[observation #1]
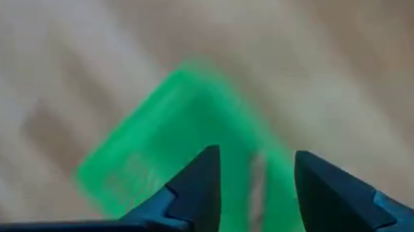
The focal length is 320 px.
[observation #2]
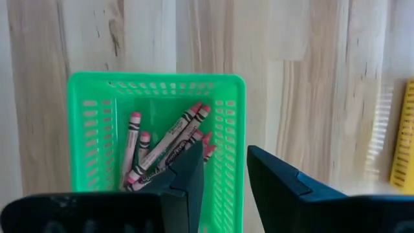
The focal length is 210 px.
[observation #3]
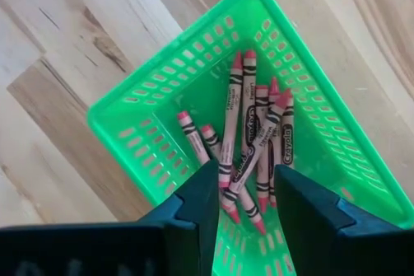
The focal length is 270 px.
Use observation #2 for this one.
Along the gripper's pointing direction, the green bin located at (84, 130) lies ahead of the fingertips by 0.033 meters.
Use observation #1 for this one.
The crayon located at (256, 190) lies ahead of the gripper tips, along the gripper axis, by 0.105 meters.
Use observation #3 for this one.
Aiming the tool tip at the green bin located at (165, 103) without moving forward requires 0.056 meters left and 0.005 meters up.
